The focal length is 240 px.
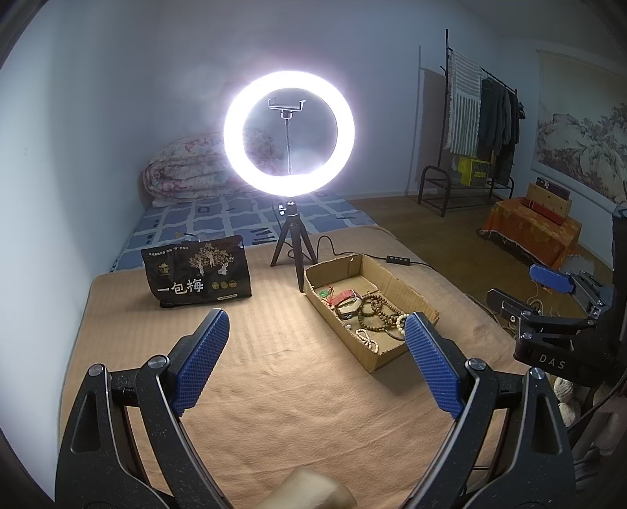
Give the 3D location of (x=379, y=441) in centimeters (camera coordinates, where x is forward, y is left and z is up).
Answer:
(26.5, -9.5, -27.2)

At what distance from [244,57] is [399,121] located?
54.80 inches

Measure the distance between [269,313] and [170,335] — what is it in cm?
22.1

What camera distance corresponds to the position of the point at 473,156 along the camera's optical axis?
183.1cm

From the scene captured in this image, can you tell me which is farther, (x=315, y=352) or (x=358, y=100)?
(x=358, y=100)

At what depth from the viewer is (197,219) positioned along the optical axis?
0.920 metres

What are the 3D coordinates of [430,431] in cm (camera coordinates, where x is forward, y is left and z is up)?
(26.7, -17.9, -27.4)

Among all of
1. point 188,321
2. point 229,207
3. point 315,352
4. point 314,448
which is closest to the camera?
point 314,448

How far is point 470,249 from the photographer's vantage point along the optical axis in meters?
1.370

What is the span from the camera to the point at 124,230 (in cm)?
77.3

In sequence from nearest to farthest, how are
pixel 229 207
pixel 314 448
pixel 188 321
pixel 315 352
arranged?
pixel 314 448, pixel 315 352, pixel 188 321, pixel 229 207

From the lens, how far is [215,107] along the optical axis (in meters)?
1.214

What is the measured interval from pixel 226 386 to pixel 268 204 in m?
0.860

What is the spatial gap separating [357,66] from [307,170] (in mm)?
1639

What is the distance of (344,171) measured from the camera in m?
1.904

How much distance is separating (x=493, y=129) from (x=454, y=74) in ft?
2.148

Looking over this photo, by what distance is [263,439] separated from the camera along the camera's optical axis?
0.269 m

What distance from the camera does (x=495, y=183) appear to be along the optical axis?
7.528ft

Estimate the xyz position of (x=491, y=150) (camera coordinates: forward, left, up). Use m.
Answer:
(1.843, -1.847, 1.063)

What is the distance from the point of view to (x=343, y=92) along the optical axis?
5.027 feet

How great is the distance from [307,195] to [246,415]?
105.0cm

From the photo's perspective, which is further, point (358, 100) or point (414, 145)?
point (414, 145)

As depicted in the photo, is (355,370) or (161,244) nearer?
(355,370)
